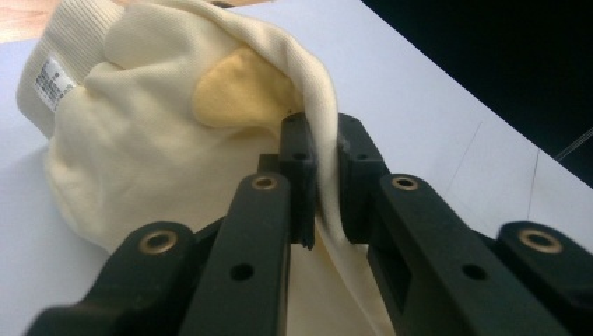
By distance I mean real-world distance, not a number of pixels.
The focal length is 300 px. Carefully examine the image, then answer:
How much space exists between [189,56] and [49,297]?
0.412 feet

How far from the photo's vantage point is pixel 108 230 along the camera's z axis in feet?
0.424

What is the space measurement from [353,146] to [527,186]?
0.387 m

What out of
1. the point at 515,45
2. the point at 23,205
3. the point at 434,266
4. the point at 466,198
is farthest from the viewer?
the point at 515,45

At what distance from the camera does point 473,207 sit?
305 mm

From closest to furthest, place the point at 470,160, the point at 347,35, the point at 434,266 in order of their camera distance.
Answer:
1. the point at 434,266
2. the point at 470,160
3. the point at 347,35

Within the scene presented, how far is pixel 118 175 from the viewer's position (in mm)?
124

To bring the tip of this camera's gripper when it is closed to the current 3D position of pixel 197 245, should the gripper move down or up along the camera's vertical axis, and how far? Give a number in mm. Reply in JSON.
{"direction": "down", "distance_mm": 22}

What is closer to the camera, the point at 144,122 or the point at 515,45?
the point at 144,122

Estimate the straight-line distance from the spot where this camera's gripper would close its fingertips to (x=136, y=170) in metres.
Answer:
0.073

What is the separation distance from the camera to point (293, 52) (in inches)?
4.18

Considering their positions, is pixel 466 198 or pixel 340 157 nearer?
pixel 340 157

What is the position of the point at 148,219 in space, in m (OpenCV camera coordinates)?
(-0.065, 0.022, 0.132)

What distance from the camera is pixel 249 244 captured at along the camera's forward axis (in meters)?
0.060

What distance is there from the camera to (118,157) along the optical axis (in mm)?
123

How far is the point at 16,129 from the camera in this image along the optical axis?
0.172 metres

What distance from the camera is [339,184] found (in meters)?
0.099

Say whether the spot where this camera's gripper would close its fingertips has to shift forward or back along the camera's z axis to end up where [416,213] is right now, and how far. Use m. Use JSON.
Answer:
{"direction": "back", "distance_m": 0.039}

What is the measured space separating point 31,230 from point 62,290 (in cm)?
3.5

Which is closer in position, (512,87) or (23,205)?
(23,205)

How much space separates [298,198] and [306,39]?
0.320 meters

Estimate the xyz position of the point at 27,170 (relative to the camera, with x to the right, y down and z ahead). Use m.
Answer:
(-0.146, 0.001, 0.163)

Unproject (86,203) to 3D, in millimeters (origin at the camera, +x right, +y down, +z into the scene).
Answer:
(-91, 15, 130)

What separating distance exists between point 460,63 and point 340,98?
2.148 ft

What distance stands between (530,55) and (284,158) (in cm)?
89.1

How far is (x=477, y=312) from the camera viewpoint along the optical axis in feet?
0.150

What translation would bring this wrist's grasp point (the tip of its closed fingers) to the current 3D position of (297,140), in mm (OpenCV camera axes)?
(-5, -4, -11)
